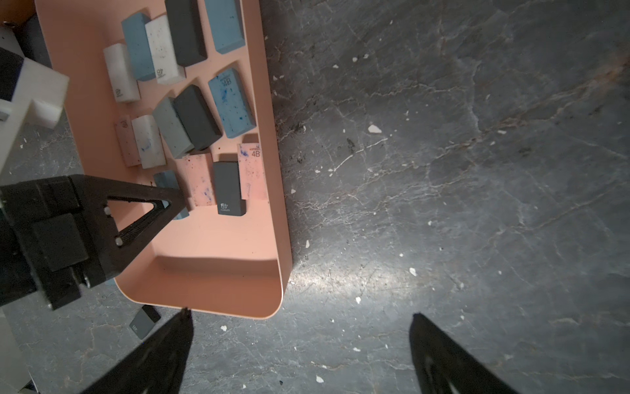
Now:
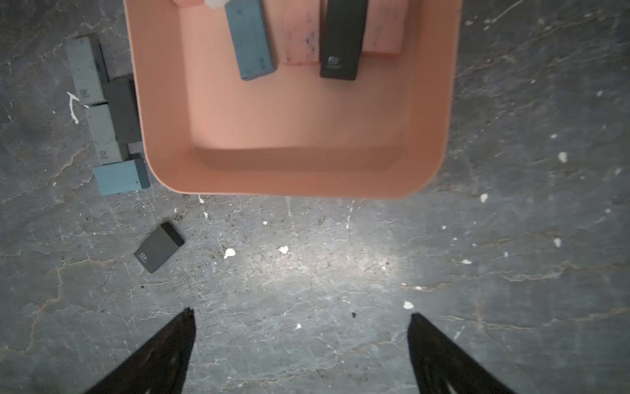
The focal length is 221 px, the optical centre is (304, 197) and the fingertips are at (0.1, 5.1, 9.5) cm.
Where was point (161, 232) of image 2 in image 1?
[142, 311]
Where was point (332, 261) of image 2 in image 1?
[257, 340]
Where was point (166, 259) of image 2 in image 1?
[149, 331]
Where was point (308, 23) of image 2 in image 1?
[203, 182]
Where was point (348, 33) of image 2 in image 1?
[229, 188]
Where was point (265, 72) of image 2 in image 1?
[184, 213]
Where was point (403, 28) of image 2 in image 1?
[265, 183]
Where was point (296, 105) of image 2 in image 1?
[211, 230]
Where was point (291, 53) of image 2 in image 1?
[197, 201]
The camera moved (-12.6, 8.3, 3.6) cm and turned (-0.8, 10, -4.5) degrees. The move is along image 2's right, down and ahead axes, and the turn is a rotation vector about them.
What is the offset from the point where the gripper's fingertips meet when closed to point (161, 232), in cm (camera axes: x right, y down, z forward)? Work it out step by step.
Match in image 1: (142, 311)
Lens distortion: small
Without the rotation = (142, 311) rotated by (0.8, -10, 4.5) degrees = (64, 309)
Disparity in x = 64 - 161 = -97 px
Pixels from centre = 64 - 304 = -240 px
Depth = (focal length * move right - pixels from centre * move ahead) / disparity = (221 * (-12.6) - (-240) * 3.6) / (-97) = (-2784.6 - (-864)) / (-97) = -1920.6 / (-97) = 19.8 cm
Right of the camera ≈ -12.8 cm
Down from the camera ≈ 2.9 cm
Offset = (right, down, depth) - fingertips = (-12.8, 2.9, 19.8) - (0.1, 5.1, 9.5) = (-12.9, -2.2, 10.3) cm
If I closed now, would that point be between the fingertips? no
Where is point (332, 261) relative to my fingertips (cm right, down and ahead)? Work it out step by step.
Match in image 1: (257, 340)
Lens distortion: small
Without the rotation = (257, 340) rotated by (0.8, -10, 4.5) degrees = (204, 338)
Disparity in x = 204 - 332 = -128 px
Pixels from centre = 204 - 304 = -100 px
Depth = (focal length * move right - pixels from centre * move ahead) / disparity = (221 * (-12.6) - (-100) * 3.6) / (-128) = (-2784.6 - (-360)) / (-128) = -2424.6 / (-128) = 18.9 cm
Right of the camera ≈ 2.4 cm
Down from the camera ≈ 5.1 cm
Offset = (right, down, depth) - fingertips = (2.4, 5.1, 18.9) - (0.1, 5.1, 9.5) = (2.3, 0.0, 9.4) cm
If I closed now, would that point be between the fingertips? no
